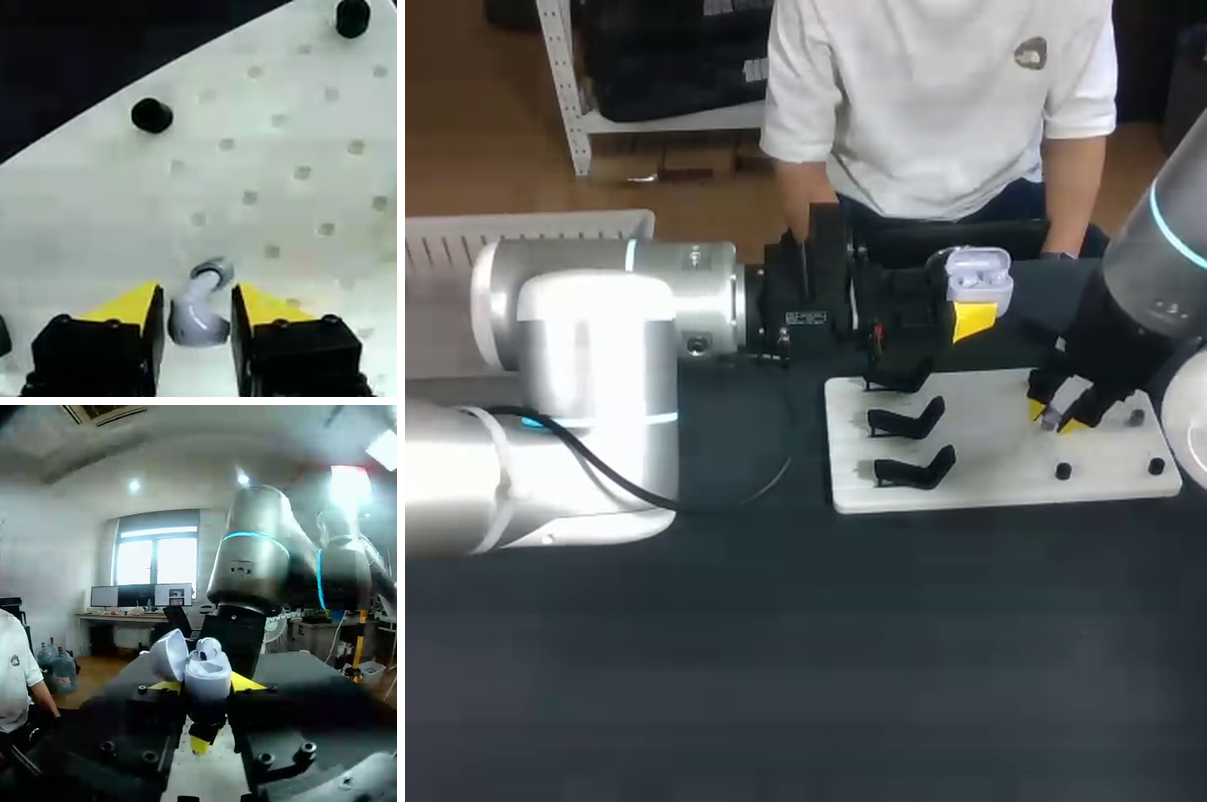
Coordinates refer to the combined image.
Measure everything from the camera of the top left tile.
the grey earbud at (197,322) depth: 9 cm
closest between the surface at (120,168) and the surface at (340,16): The surface at (340,16)
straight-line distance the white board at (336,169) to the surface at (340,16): 5 cm
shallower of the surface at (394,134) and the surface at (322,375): The surface at (322,375)
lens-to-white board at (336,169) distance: 12 cm
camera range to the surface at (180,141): 14 cm
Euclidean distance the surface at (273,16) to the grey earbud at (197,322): 11 cm
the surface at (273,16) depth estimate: 12 cm
